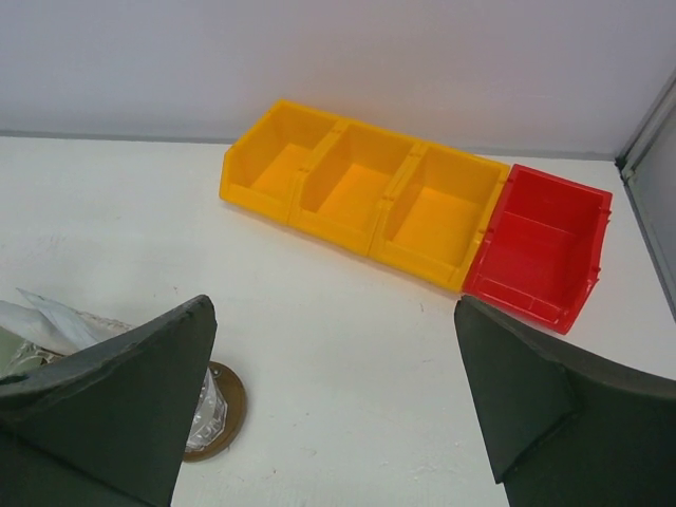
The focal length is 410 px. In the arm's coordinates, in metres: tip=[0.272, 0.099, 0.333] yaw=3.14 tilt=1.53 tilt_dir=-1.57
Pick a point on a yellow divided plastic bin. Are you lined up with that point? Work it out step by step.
Yellow divided plastic bin: at (407, 201)
Where the gripper would land if it went straight down: (359, 468)
Error right in the picture ≈ 0.073 m
Error up in the picture ≈ 0.320 m
Picture right, in the arm's axes = (cos(yaw), sin(yaw)) = (cos(3.14), sin(3.14)) = (-1.000, 0.002)
Picture up, in the arm's axes = (-sin(yaw), cos(yaw)) = (-0.002, -1.000)
Move = error right * picture right + error up * picture up = 0.073 * (-1.000, 0.002) + 0.320 * (-0.002, -1.000) = (-0.074, -0.320) m
Target = tip + move = (0.272, 0.099) + (-0.074, -0.320) = (0.198, -0.221) m
Distance to move = sqrt((-0.074)^2 + (-0.320)^2) = 0.328 m
Lined up (within 0.02 m)? 0.328 >= 0.02, so no
